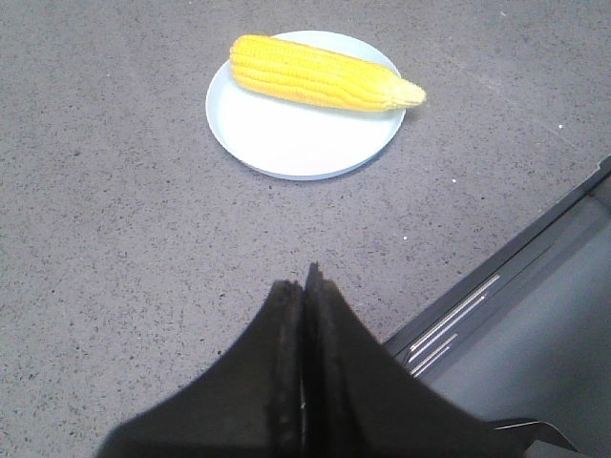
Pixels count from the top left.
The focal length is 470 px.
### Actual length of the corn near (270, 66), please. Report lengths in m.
About 0.176 m.

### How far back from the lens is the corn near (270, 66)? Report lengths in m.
About 0.413 m.

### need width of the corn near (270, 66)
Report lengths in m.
About 0.046 m.

